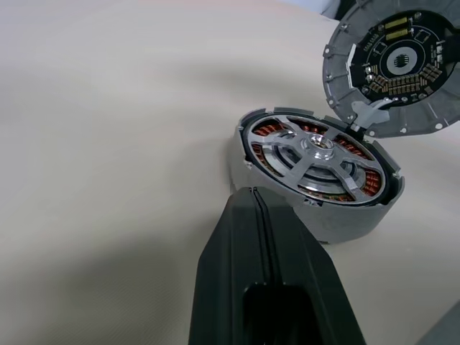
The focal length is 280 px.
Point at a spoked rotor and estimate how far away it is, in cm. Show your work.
Position in the image: (315, 154)
Edges: (250, 126), (381, 192)
Apparent size = √((381 - 250)² + (192 - 126)²) = 147 px
Actual size ≈ 7.8 cm
Distance = focal length · actual size / apparent size = 280 · 7.8 / 147 = 14.9 cm
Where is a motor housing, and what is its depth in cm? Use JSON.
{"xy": [338, 215], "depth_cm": 13.0}
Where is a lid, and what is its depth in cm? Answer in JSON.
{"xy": [399, 67], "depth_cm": 15.3}
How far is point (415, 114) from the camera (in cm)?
15.1
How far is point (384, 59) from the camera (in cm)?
15.7
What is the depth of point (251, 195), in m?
0.085
